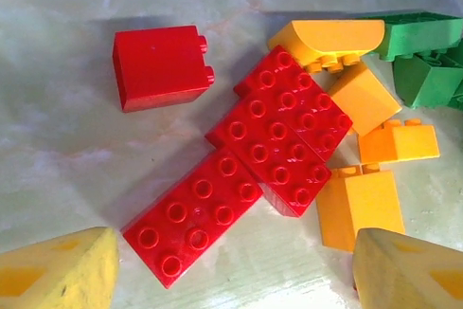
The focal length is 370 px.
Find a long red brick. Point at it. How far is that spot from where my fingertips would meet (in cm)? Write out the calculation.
Where the fingertips would meet: at (235, 223), depth: about 9.5 cm
Long red brick: at (197, 216), depth: about 17.3 cm
Ahead = object depth - fingertip depth = 17.3 - 9.5 = 7.8 cm
Right of the fingertips: about -1.7 cm
Down from the fingertips: about 2.1 cm
Straight-line distance = sqrt(ahead^2 + right^2 + down^2) = sqrt(7.8^2 + (-1.7)^2 + 2.1^2) = 8.3 cm
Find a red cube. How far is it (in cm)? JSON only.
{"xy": [160, 66], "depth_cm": 16.9}
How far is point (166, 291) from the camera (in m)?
0.180
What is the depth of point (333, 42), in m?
0.207
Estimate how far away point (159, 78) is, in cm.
16.8
